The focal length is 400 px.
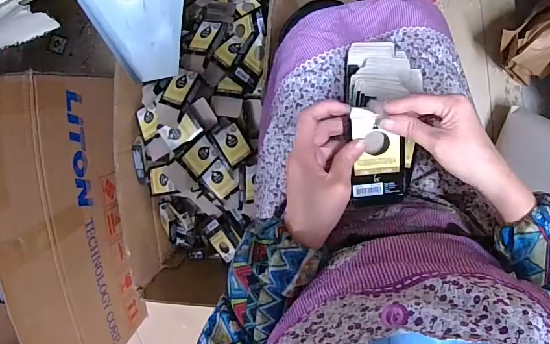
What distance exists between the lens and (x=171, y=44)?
39.9cm

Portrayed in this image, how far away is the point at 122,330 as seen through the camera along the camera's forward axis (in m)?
0.815

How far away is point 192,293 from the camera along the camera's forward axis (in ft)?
2.904

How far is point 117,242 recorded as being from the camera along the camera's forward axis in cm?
85.9

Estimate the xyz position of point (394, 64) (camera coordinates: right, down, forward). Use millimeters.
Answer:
(137, -128, 447)

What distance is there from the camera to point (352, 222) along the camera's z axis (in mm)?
412

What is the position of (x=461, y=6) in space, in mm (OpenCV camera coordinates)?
(452, -434, 884)

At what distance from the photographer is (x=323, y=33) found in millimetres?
471

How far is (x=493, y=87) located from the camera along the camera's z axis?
913 mm

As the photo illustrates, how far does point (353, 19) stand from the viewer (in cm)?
47.0

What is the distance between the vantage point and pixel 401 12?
0.467 metres

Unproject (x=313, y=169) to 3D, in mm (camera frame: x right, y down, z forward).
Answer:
(33, -2, 345)
